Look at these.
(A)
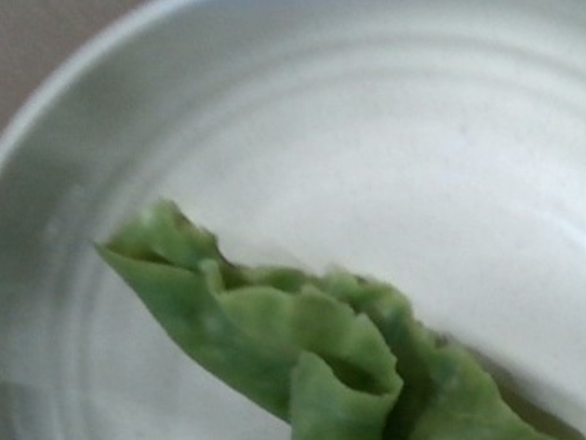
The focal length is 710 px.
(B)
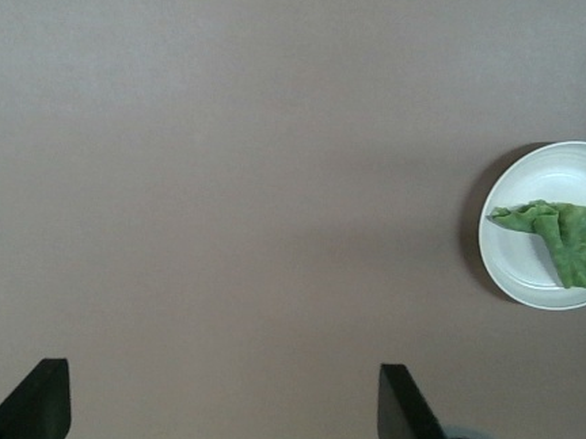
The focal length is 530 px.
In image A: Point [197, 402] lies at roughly 6.4 inches from the camera.
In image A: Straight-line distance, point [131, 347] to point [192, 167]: 1.8 inches.
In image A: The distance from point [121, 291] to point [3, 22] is 2.4 inches.
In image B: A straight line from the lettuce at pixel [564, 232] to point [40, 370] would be 24.4 inches long.
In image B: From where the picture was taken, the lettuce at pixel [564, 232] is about 24.7 inches away.
